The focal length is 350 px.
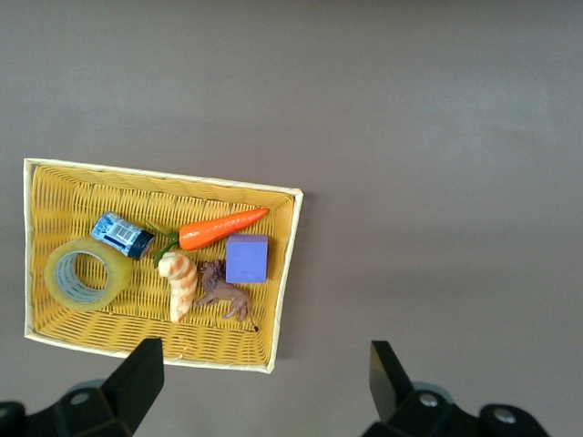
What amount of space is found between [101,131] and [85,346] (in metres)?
0.330

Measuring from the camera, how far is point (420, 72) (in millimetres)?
538

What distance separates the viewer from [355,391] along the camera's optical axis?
25.04 inches

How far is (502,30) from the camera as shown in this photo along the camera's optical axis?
53.0 centimetres

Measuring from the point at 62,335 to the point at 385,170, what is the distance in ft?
1.865

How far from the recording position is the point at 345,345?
0.619 metres

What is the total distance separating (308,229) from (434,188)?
0.215m

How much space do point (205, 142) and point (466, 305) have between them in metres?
0.519

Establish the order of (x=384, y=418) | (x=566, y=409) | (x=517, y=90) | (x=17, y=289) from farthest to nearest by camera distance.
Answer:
1. (x=566, y=409)
2. (x=17, y=289)
3. (x=517, y=90)
4. (x=384, y=418)

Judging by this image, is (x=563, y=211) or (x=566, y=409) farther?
(x=566, y=409)

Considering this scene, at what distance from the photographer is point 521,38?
1.747 ft

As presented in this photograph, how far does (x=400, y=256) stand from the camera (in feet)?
1.940

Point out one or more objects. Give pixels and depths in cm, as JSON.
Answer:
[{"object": "basket", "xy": [164, 188], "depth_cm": 52.8}]

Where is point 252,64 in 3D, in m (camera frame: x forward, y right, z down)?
(0.529, -0.062, -0.235)

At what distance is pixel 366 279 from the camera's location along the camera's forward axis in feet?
1.958

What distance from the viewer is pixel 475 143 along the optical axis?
56.0 centimetres

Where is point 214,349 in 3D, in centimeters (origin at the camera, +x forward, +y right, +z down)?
(55.6, -12.5, 20.5)
